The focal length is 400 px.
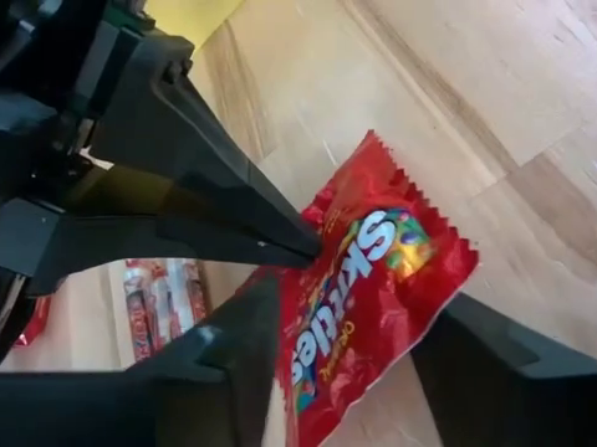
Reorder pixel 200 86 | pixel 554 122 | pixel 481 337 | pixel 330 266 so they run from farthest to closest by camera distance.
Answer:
pixel 200 86 → pixel 330 266 → pixel 554 122 → pixel 481 337

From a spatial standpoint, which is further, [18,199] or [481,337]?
[18,199]

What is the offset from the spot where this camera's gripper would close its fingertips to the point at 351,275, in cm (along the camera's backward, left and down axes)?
(-0.9, -0.1, -0.3)

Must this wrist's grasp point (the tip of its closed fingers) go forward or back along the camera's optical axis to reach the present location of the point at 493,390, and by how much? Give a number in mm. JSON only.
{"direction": "back", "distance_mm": 43}

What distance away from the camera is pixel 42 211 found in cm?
10.6

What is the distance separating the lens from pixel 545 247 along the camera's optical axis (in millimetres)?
96

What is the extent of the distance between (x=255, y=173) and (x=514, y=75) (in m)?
0.079

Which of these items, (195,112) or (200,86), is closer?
(195,112)

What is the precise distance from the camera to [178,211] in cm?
12.5

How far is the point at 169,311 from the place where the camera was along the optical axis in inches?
6.66

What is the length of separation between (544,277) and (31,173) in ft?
0.426

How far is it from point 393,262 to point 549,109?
0.185ft

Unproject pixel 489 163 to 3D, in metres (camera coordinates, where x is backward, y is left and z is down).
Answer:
(-0.108, -0.052, -0.016)

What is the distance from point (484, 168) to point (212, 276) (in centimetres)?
11.3

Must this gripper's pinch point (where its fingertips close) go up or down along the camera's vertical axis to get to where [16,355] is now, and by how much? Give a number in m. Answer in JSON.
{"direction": "down", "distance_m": 0.073}

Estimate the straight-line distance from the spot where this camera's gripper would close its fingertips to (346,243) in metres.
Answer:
0.018

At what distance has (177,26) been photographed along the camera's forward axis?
20.4 centimetres

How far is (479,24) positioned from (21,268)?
0.148 meters

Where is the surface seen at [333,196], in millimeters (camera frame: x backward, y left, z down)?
(-135, -12, -9)

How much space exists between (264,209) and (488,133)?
0.069m

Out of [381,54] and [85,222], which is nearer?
[85,222]

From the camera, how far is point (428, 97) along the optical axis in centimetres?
12.4

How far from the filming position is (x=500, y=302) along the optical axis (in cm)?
9.9

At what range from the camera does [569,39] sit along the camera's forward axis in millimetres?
102

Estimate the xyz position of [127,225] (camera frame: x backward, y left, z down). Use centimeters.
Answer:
(-11.7, 4.9, 0.1)

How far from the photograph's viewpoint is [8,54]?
0.305ft

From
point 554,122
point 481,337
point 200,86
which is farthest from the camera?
point 200,86
